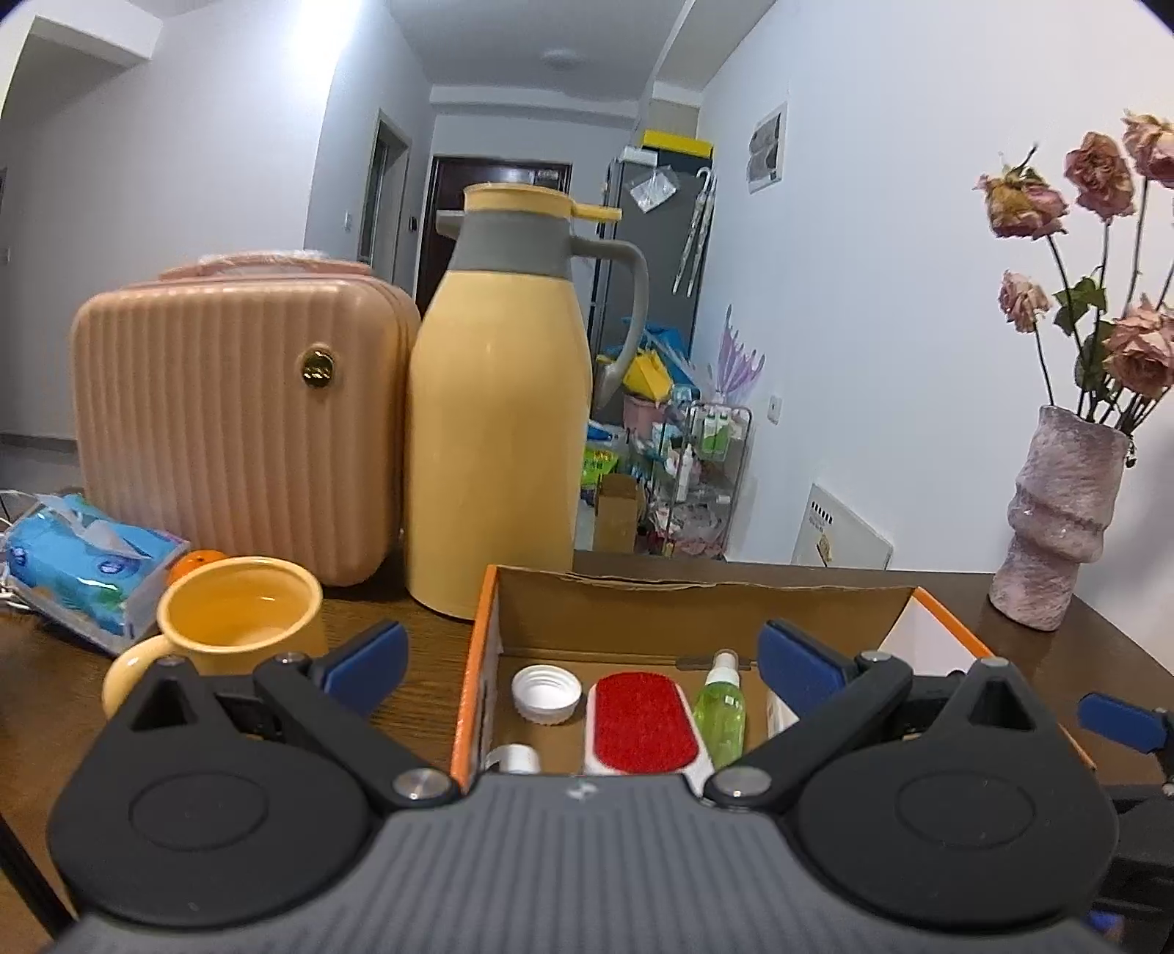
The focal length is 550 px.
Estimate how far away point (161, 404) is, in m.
0.321
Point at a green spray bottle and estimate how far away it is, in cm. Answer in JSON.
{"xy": [721, 709], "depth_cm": 29.1}
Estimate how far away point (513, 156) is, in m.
3.976
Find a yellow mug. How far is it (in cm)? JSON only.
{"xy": [235, 624], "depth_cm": 28.0}
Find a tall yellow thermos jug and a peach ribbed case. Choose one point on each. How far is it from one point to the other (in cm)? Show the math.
Tall yellow thermos jug: pixel (500, 441), depth: about 36.6 cm
Peach ribbed case: pixel (235, 412), depth: about 33.3 cm
Gap across the image: about 19.4 cm
Depth gap = 36.6 - 33.3 = 3.3 cm
Total distance = sqrt(gap across the image^2 + depth gap^2) = sqrt(19.4^2 + 3.3^2) = 19.7 cm
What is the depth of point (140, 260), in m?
2.012
